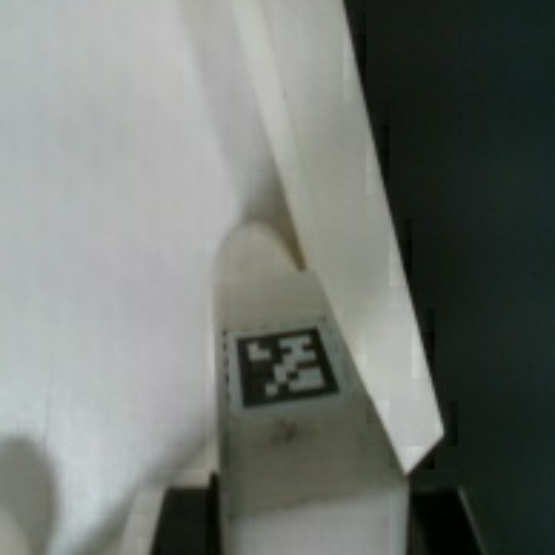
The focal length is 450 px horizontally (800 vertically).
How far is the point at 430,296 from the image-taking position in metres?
0.18

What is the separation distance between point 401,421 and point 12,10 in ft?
0.47

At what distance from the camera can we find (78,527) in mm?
169

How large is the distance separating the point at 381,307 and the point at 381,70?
4.9cm

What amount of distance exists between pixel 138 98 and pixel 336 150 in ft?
0.21

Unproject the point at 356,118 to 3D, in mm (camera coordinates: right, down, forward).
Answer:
(23, -26, 133)

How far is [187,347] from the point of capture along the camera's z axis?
164 mm

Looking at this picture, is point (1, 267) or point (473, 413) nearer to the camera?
point (1, 267)

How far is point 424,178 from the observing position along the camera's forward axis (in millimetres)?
169

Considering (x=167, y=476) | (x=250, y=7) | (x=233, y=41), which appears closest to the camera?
(x=250, y=7)

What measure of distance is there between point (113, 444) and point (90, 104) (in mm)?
69

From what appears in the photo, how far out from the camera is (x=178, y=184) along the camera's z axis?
0.15 metres

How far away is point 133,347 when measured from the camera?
16.1cm

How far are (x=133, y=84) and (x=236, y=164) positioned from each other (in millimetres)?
36

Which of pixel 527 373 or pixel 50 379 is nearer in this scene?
pixel 50 379

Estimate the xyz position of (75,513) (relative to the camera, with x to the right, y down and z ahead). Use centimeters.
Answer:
(-7.5, 4.9, 16.8)

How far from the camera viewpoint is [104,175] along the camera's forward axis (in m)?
0.15

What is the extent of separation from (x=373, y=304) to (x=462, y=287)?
5.4 centimetres

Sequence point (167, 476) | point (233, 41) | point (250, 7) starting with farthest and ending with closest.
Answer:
point (167, 476)
point (233, 41)
point (250, 7)

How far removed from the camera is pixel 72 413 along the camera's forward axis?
0.16 meters

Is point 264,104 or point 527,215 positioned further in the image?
point 527,215

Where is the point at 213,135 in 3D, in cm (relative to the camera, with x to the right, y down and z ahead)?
(-2.2, -2.7, 15.3)

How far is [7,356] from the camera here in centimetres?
15.6
